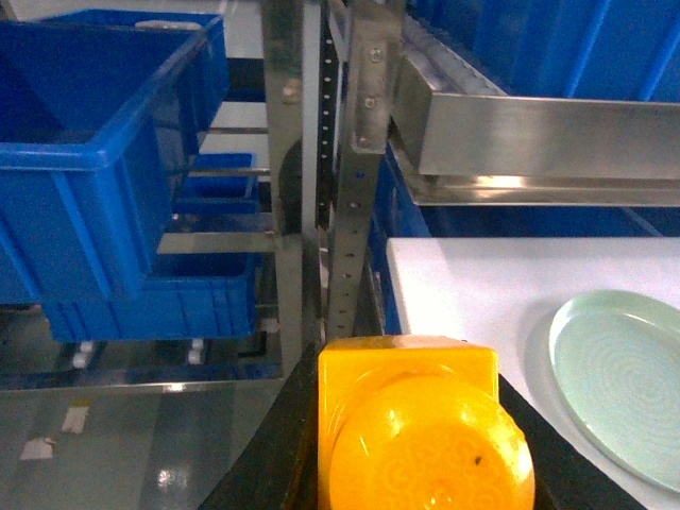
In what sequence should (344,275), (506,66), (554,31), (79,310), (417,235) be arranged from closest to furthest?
(554,31), (506,66), (417,235), (344,275), (79,310)

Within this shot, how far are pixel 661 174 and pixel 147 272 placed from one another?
20.72 inches

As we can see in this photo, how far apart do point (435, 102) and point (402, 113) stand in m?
0.10

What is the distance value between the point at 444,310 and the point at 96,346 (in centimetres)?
82.0

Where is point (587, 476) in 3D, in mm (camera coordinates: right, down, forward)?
(35, 32, 63)

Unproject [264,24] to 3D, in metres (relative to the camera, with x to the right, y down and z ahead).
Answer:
(-0.079, -0.221, 0.396)

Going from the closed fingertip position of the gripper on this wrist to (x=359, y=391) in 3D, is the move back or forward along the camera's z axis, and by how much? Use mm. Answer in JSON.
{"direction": "back", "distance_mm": 28}

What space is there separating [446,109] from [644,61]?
0.16 metres

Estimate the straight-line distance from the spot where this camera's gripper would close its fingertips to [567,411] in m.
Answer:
0.31

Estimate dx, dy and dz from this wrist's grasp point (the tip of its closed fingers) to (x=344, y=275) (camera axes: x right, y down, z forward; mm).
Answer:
(-16, -3, 594)

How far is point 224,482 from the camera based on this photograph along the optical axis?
6.2 cm

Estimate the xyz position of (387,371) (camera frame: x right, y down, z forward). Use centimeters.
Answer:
(0.6, 1.8, 7.3)

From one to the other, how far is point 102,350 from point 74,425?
278 mm

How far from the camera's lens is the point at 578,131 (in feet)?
1.18

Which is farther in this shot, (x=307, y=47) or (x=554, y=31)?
(x=307, y=47)

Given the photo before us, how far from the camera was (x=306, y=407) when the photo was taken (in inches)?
2.91

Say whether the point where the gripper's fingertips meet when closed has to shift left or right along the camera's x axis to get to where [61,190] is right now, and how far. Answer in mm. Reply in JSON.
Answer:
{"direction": "left", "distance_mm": 244}

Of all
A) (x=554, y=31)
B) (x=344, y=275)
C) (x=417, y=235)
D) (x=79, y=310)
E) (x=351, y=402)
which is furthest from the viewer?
(x=79, y=310)

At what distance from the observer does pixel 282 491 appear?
6.1 centimetres

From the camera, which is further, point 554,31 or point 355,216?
point 355,216

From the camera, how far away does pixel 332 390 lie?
0.07m

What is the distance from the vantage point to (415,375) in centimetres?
6.9

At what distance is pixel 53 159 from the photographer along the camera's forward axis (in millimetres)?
332

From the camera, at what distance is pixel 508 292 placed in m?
0.43

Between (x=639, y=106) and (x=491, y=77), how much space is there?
12.2 cm

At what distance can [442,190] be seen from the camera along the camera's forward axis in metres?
0.42

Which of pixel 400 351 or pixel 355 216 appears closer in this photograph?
pixel 400 351
